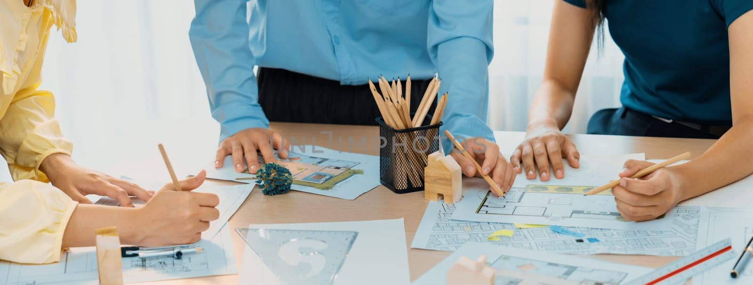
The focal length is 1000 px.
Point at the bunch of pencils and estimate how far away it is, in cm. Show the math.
Location: (404, 121)
Edges: (408, 75), (412, 186)
Size in the image = √((412 - 408)² + (186 - 75)²) = 111 px
Physical size ≈ 16.1 cm
Distance from the camera = focal length · physical size / size in the image = 1000 · 16.1 / 111 = 145.0 cm
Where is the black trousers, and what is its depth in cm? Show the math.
Location: (322, 99)
Edges: (259, 94), (435, 106)
Size in the image = √((435 - 259)² + (106 - 94)²) = 176 px
Physical size ≈ 34.3 cm
Distance from the camera = focal length · physical size / size in the image = 1000 · 34.3 / 176 = 194.9 cm
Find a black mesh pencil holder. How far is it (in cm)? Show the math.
Location: (406, 155)
Edges: (392, 191), (427, 115)
Size in the image = √((427 - 392)² + (191 - 115)²) = 84 px
Physical size ≈ 12.1 cm
Distance from the camera = focal length · physical size / size in the image = 1000 · 12.1 / 84 = 144.0 cm
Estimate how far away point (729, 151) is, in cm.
145.9
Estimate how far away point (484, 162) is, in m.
1.474
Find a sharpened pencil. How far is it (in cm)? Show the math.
Location: (640, 173)
Edges: (584, 194), (690, 154)
Size in the image = √((690 - 584)² + (194 - 154)²) = 113 px
Physical size ≈ 15.3 cm
Distance from the camera = focal length · physical size / size in the image = 1000 · 15.3 / 113 = 135.4 cm
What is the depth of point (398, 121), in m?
1.433
